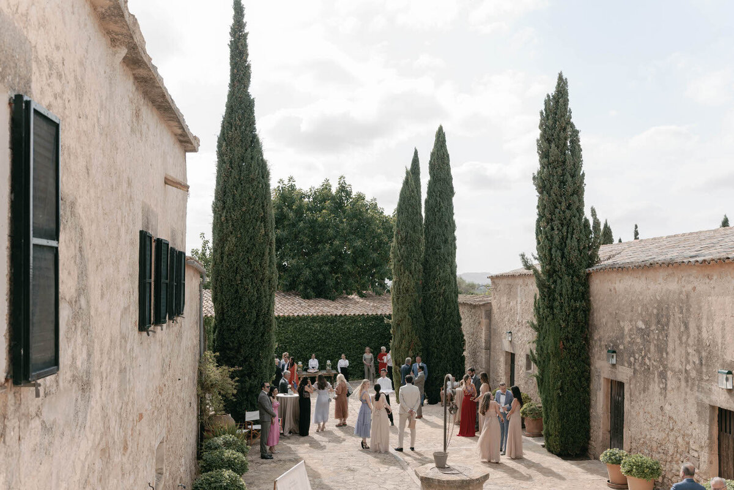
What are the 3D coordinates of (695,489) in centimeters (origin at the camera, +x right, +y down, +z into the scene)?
(415, 309, 783)

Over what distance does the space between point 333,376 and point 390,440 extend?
374 inches

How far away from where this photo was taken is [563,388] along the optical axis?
537 inches

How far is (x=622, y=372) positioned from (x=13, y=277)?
1199cm

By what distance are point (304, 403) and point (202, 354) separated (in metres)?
3.90

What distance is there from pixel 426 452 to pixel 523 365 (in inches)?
193

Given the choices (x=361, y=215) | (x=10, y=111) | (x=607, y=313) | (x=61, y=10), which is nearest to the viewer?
(x=10, y=111)

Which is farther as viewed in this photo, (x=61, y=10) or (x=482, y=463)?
(x=482, y=463)

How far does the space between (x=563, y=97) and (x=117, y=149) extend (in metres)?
11.5

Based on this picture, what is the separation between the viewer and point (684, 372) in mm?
10266

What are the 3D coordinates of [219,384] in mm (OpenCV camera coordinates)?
(-2914, 2769, 12266)

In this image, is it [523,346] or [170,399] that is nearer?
[170,399]

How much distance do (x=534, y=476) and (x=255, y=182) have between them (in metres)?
9.20

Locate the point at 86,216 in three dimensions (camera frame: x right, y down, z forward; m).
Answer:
(-1.71, -0.17, 3.79)

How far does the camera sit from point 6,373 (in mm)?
2486

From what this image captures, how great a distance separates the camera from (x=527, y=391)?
1731cm

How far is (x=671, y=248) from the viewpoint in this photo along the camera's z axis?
12562mm

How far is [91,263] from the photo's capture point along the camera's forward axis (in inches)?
154

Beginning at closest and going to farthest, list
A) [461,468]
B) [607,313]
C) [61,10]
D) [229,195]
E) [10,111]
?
[10,111] → [61,10] → [461,468] → [607,313] → [229,195]

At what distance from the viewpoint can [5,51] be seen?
2.50m

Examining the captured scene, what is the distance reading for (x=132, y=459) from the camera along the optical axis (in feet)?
17.4

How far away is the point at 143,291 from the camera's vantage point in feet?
18.6

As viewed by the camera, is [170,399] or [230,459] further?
[230,459]
